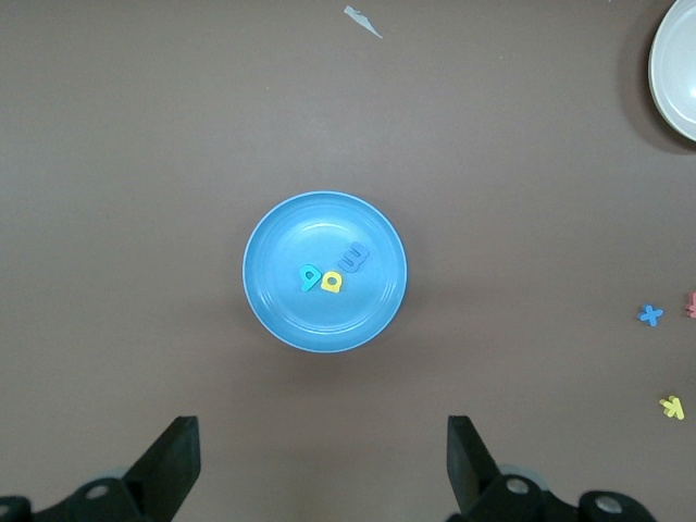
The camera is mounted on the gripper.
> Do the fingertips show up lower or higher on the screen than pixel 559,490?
The fingertips are higher in the camera image.
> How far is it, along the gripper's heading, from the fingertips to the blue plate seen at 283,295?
Along the gripper's pointing direction, the blue plate seen at 283,295 lies ahead of the fingertips by 0.36 metres.
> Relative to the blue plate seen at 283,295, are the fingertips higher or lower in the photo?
The fingertips are lower in the photo.
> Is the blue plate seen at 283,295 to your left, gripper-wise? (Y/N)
Y
